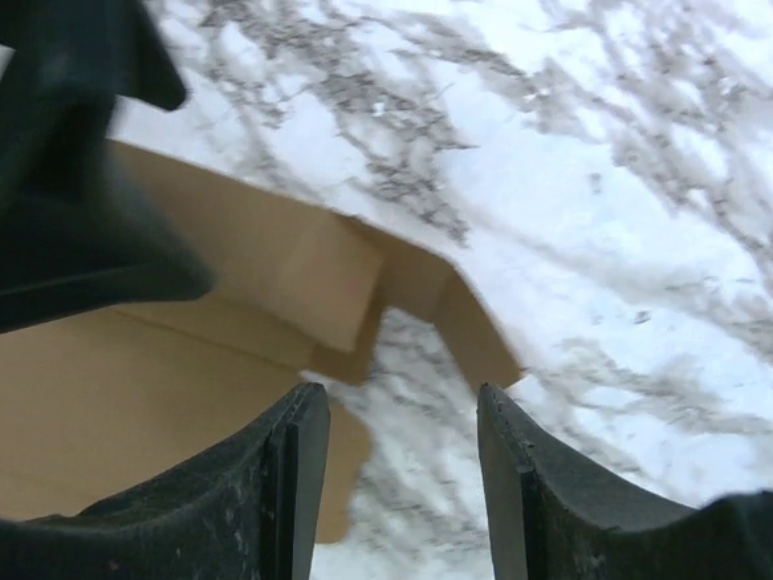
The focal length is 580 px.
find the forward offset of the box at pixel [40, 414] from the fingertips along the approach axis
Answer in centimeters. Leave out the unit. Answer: 6.7
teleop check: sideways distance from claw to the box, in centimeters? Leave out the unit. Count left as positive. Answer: 18.6
